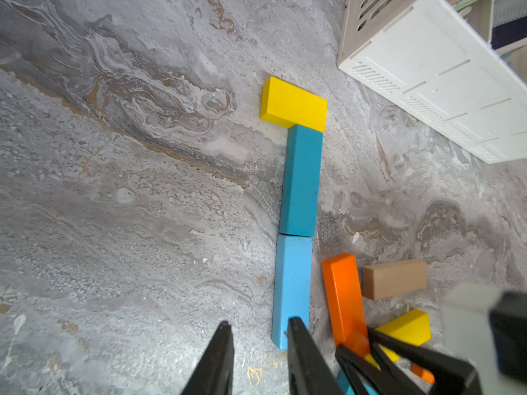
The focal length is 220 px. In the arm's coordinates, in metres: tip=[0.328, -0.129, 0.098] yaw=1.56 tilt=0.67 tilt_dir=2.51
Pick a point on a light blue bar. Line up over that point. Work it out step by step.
Light blue bar: pixel (291, 283)
Where the gripper would land: (214, 278)
Error right in the image ≈ 0.061 m
Error up in the image ≈ -0.007 m
Image right, in the arm's axes = (cos(yaw), sin(yaw)) = (cos(1.56), sin(1.56)) = (0.011, 1.000)
Image up, in the arm's axes = (-sin(yaw), cos(yaw)) = (-1.000, 0.011)
Move = error right × image right + error up × image up = 0.061 × (0.011, 1.000) + (-0.007) × (-1.000, 0.011) = (0.008, 0.061) m
Target = tip + move = (0.328, -0.129) + (0.008, 0.061) = (0.336, -0.068) m
Distance to move = √(0.008² + 0.061²) = 0.062 m
Lined up before the move (within 0.02 m)? 0.062 ≥ 0.02, so no
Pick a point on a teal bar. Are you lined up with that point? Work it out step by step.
Teal bar: pixel (303, 181)
Where the gripper would land: (214, 278)
Error right in the image ≈ 0.072 m
Error up in the image ≈ 0.073 m
Image right, in the arm's axes = (cos(yaw), sin(yaw)) = (cos(1.56), sin(1.56)) = (0.011, 1.000)
Image up, in the arm's axes = (-sin(yaw), cos(yaw)) = (-1.000, 0.011)
Move = error right × image right + error up × image up = 0.072 × (0.011, 1.000) + 0.073 × (-1.000, 0.011) = (-0.072, 0.073) m
Target = tip + move = (0.328, -0.129) + (-0.072, 0.073) = (0.256, -0.056) m
Distance to move = √((-0.072)² + 0.073²) = 0.103 m
Lined up (within 0.02 m)? 0.103 ≥ 0.02, so no
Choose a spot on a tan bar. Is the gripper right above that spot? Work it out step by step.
Tan bar: pixel (393, 278)
Where the gripper would land: (214, 278)
Error right in the image ≈ 0.187 m
Error up in the image ≈ -0.016 m
Image right, in the arm's axes = (cos(yaw), sin(yaw)) = (cos(1.56), sin(1.56)) = (0.011, 1.000)
Image up, in the arm's axes = (-sin(yaw), cos(yaw)) = (-1.000, 0.011)
Move = error right × image right + error up × image up = 0.187 × (0.011, 1.000) + (-0.016) × (-1.000, 0.011) = (0.018, 0.187) m
Target = tip + move = (0.328, -0.129) + (0.018, 0.187) = (0.346, 0.058) m
Distance to move = √(0.018² + 0.187²) = 0.188 m
Lined up (within 0.02 m)? 0.188 ≥ 0.02, so no
